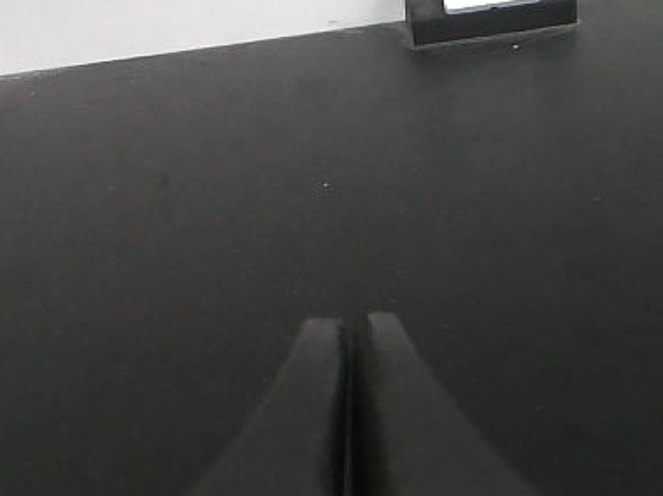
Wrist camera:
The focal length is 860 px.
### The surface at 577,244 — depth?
Around 44.9 cm.

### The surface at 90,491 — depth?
Around 35.2 cm.

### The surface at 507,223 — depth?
Around 47.6 cm.

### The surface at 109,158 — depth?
Around 63.8 cm.

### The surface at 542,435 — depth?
Around 34.0 cm.

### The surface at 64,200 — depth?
Around 58.4 cm.

